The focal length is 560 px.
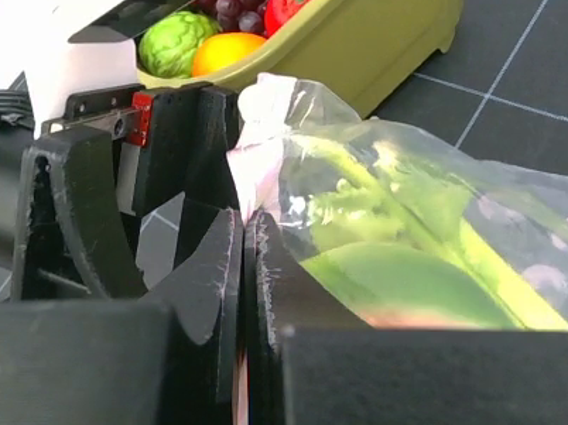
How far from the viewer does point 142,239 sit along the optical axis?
493 mm

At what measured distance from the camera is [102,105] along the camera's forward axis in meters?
0.183

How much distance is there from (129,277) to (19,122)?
0.290ft

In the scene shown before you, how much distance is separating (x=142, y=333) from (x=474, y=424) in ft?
0.066

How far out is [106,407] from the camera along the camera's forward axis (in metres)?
0.032

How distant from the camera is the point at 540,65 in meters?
0.424

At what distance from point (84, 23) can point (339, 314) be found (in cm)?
12.3

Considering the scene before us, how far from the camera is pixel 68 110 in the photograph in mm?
169

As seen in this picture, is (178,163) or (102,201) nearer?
(102,201)

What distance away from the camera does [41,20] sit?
0.159 m

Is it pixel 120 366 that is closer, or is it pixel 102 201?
pixel 120 366

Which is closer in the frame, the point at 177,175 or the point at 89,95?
the point at 89,95

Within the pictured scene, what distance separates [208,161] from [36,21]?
98mm

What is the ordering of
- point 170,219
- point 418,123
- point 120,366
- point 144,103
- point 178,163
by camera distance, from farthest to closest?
point 170,219
point 418,123
point 178,163
point 144,103
point 120,366

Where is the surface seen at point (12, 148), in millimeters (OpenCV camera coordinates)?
(-95, -22, 187)

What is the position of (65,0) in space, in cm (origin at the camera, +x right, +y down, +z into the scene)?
(-6.5, -6.3, 15.7)

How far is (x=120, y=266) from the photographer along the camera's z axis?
150mm

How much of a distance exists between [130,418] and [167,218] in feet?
1.542

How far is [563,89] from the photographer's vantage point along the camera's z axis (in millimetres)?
410

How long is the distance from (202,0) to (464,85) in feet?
0.823

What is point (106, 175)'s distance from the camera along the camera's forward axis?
146 millimetres

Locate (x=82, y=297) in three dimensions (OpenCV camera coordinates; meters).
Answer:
(-0.054, 0.022, 0.147)

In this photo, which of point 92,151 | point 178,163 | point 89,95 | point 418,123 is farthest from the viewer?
point 418,123
